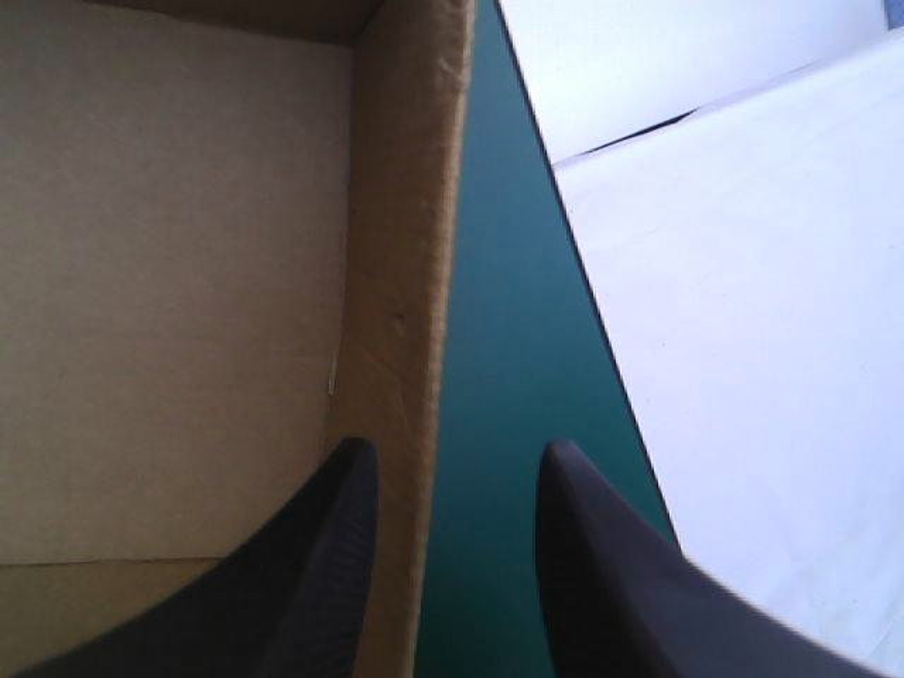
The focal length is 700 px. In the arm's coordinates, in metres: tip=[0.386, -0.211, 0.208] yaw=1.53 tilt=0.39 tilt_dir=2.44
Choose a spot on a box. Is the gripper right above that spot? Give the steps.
Box: at (230, 173)
Going straight down, the gripper lands at: (360, 368)
Offset right in the image ≈ -0.046 m
Offset up in the image ≈ 0.068 m
Image right, in the arm's axes = (cos(yaw), sin(yaw)) = (cos(1.53), sin(1.53)) = (0.041, 0.999)
Image up, in the arm's axes = (-sin(yaw), cos(yaw)) = (-0.999, 0.041)
Move = offset right · image right + offset up · image up = -0.046 · (0.041, 0.999) + 0.068 · (-0.999, 0.041) = (-0.070, -0.043) m
Target = tip + move = (0.386, -0.211) + (-0.070, -0.043) = (0.316, -0.254) m
Length of the move = √((-0.070)² + (-0.043)²) = 0.082 m
Lined up (within 0.02 m)? 0.082 ≥ 0.02, so no
